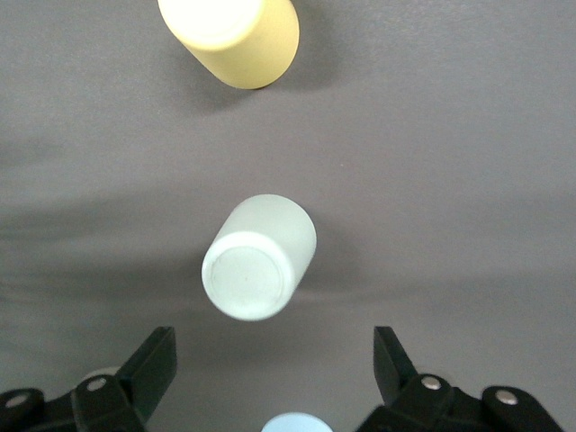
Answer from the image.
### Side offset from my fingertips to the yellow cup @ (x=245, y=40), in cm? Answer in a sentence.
The lateral move that lines the hand up with the yellow cup @ (x=245, y=40) is 1.2 centimeters to the left.

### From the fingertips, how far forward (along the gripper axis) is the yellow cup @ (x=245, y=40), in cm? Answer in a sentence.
The remaining forward travel before the fingers are even with the yellow cup @ (x=245, y=40) is 3.5 centimeters.

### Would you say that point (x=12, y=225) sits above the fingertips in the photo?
Yes.

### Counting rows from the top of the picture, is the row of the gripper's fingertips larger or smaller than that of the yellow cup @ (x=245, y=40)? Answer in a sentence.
The row number is larger for the gripper's fingertips.

